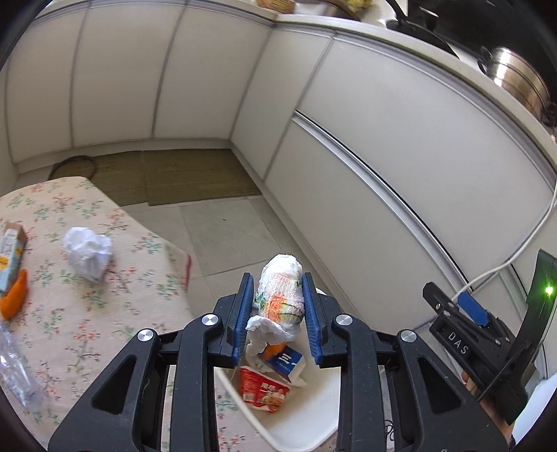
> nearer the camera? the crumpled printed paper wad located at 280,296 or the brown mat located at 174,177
The crumpled printed paper wad
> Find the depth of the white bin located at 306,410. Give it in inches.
About 11.9 inches
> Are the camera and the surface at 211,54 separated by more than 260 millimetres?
Yes
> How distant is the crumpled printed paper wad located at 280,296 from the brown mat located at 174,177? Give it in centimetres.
About 84.5 centimetres
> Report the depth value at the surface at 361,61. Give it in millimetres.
About 415 millimetres
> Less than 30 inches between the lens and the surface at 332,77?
Yes
